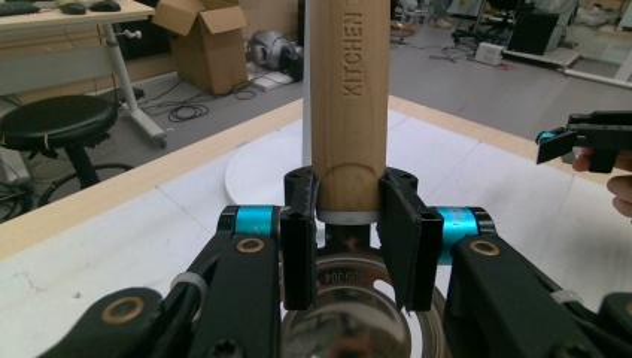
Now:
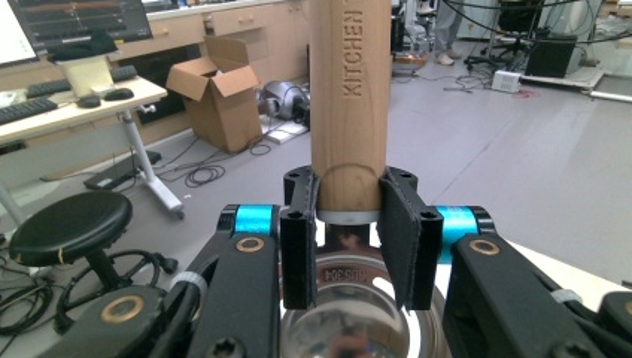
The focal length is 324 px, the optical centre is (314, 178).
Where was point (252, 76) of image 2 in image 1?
[241, 17]
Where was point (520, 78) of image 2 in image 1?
[502, 52]
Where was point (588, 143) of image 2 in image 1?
[554, 113]
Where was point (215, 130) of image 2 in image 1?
[200, 71]
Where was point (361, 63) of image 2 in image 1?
moved
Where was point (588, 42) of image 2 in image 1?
[569, 23]
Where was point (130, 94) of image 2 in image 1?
[117, 7]
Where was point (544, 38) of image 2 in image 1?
[529, 13]
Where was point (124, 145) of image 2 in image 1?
[106, 70]
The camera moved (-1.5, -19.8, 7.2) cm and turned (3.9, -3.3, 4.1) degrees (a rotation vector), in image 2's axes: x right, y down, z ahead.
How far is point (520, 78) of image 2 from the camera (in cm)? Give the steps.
In image 1: (502, 52)
Lens distortion: small
Corrected for the turn = (502, 52) rotated by (-3.9, 3.3, -4.1) degrees = (514, 59)
Parallax in y = 59 − 78 = -19 px
Pixels from centre = 59 − 178 = -119 px
Depth = (focal length × move down − pixels from centre × move ahead) / parallax = (324 × (-19.8) − (-119) × 7.2) / (-19) = (-6415.2 − (-856.8)) / (-19) = -5558.4 / (-19) = 292.5 cm
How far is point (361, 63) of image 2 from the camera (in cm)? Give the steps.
In image 1: it moved, so can't triangulate
Depth ≈ 9.4 cm
